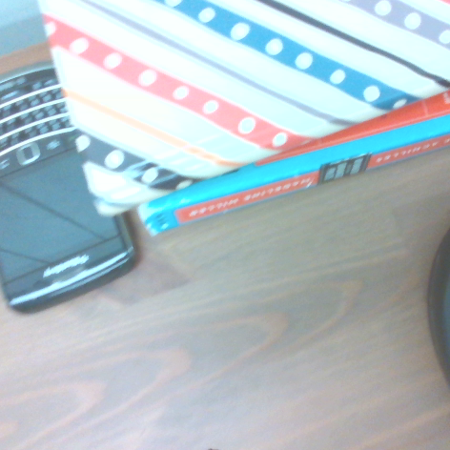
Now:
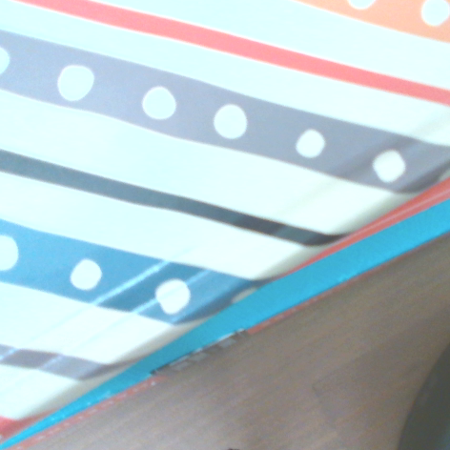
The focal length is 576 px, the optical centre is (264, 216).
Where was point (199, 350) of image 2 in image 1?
[346, 159]
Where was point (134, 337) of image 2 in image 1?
[353, 108]
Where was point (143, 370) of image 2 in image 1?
[317, 162]
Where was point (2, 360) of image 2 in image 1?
[295, 107]
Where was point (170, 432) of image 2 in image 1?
[307, 221]
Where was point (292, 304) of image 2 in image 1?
[400, 144]
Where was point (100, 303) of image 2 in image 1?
[340, 91]
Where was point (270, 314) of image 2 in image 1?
[388, 147]
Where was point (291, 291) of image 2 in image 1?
[401, 136]
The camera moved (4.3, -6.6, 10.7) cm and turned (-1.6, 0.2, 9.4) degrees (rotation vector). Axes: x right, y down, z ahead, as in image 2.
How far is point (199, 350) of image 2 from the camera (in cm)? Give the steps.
In image 1: (346, 159)
Lens distortion: small
Corrected for the turn = (346, 159) rotated by (1.6, -0.2, -9.4) degrees = (332, 130)
Shift in y = 130 - 350 = -220 px
Pixels from centre = 130 - 216 = -86 px
Depth = (focal length * move down - pixels from centre * move ahead) / shift = (576 * (-6.6) - (-86) * 10.7) / (-220) = (-3801.6 - (-920.2)) / (-220) = -2881.4 / (-220) = 13.1 cm
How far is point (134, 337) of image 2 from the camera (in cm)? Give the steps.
In image 1: (353, 108)
Lens distortion: small
Corrected for the turn = (353, 108) rotated by (1.6, -0.2, -9.4) degrees = (331, 78)
Shift in y = 78 - 337 = -259 px
Pixels from centre = 78 - 216 = -138 px
Depth = (focal length * move down - pixels from centre * move ahead) / shift = (576 * (-6.6) - (-138) * 10.7) / (-259) = (-3801.6 - (-1476.6)) / (-259) = -2325 / (-259) = 9.0 cm
